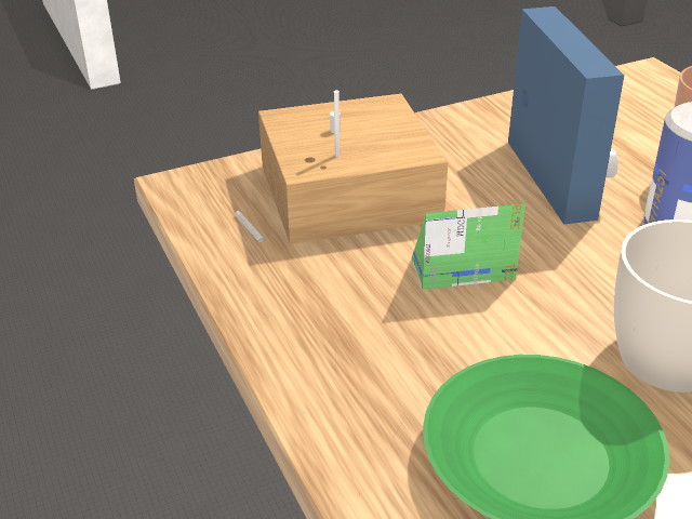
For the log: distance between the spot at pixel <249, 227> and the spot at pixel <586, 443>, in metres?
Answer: roughly 0.360 meters
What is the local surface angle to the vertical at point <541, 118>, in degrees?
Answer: roughly 0 degrees
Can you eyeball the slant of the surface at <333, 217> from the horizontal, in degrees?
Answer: roughly 90 degrees
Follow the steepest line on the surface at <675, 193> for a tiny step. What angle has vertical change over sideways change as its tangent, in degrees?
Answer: roughly 90 degrees
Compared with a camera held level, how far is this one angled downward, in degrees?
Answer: roughly 36 degrees
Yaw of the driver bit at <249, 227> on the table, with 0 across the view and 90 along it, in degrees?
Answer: roughly 60 degrees
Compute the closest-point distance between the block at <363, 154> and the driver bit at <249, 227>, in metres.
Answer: roughly 0.021 meters
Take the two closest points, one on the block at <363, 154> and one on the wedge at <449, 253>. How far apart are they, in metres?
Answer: roughly 0.048 meters
